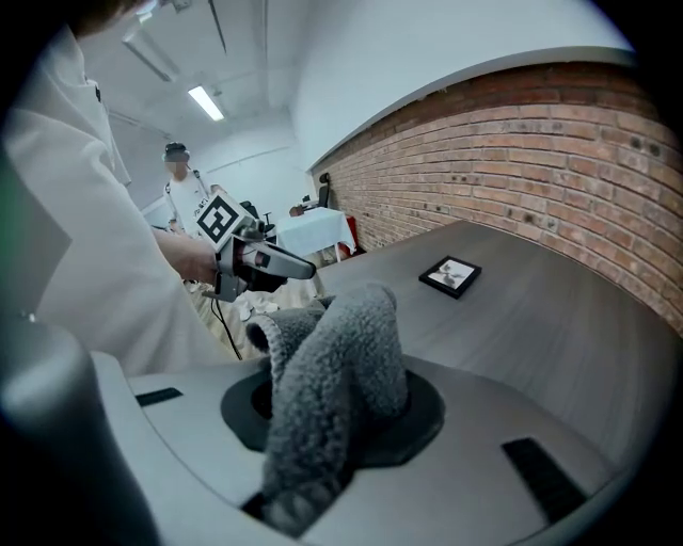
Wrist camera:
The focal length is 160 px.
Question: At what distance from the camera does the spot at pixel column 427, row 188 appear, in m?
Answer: 0.883 metres or so.

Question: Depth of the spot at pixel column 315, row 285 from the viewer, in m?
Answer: It's about 1.857 metres away.

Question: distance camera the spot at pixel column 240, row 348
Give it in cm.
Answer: Approximately 122.8 centimetres.

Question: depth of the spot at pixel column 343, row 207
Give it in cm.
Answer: I'd estimate 246.0 centimetres.

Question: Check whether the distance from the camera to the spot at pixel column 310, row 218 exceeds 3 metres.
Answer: Nope

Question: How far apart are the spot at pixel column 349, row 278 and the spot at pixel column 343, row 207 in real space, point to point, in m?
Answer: Looks like 2.214 metres.

